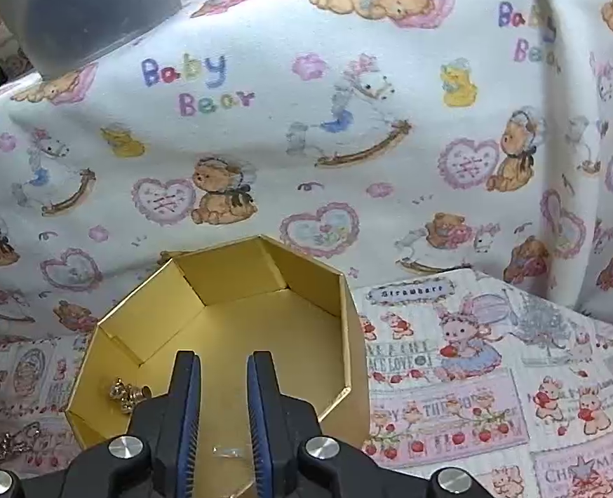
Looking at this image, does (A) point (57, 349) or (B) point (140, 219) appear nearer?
(B) point (140, 219)

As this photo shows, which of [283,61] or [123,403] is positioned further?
[123,403]

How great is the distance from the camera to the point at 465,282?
0.696 ft

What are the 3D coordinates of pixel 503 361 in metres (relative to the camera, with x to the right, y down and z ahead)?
(0.090, 0.049, 0.175)

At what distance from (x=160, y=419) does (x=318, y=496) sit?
0.127 ft

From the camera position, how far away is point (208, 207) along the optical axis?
188 millimetres

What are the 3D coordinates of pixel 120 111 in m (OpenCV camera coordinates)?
(-0.069, -0.053, 0.146)

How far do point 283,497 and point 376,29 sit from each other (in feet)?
0.45

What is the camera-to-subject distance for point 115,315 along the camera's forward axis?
0.633 ft

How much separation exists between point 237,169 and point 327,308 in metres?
0.08

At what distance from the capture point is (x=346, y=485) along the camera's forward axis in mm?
71

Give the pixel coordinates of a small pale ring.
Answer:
(228, 453)

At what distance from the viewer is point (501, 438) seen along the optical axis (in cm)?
14.9

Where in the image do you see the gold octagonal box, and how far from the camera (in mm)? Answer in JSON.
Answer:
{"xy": [315, 314], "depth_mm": 205}

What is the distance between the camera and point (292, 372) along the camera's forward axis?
186 mm

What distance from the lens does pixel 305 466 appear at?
0.255 ft

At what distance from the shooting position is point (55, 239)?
0.632 feet

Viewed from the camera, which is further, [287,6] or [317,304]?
[317,304]

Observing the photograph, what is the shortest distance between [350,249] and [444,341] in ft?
0.21
